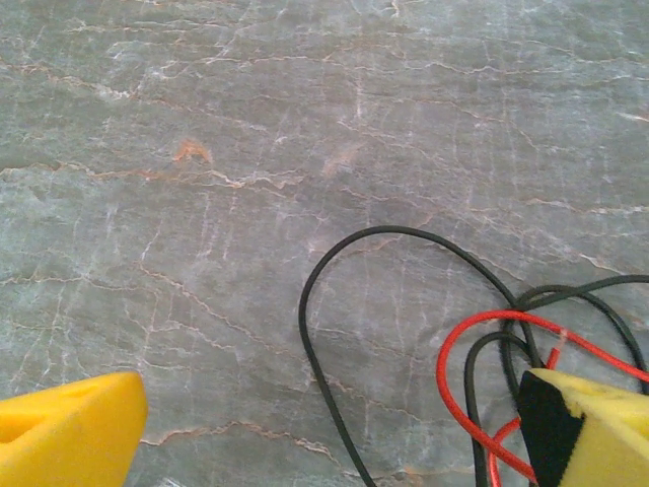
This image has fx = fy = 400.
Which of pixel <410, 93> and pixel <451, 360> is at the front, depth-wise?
pixel <451, 360>

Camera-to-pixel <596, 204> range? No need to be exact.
19cm

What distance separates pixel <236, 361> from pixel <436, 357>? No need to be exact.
9cm

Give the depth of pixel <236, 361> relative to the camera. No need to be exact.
18cm

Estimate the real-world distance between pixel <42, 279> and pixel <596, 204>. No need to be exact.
27cm

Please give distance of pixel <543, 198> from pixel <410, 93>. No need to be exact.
8cm

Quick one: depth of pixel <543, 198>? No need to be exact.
19cm

